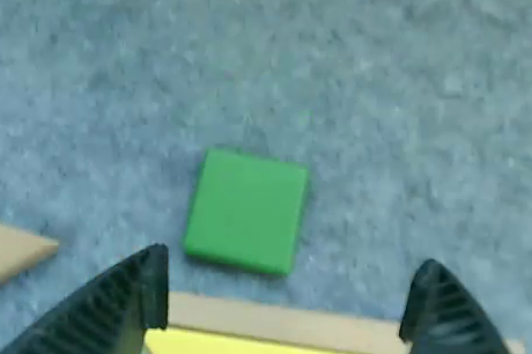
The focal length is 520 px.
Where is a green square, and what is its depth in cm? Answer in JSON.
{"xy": [248, 201], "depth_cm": 16.8}
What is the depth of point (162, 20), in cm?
20.7
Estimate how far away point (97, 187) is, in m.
0.186
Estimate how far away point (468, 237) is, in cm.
16.7
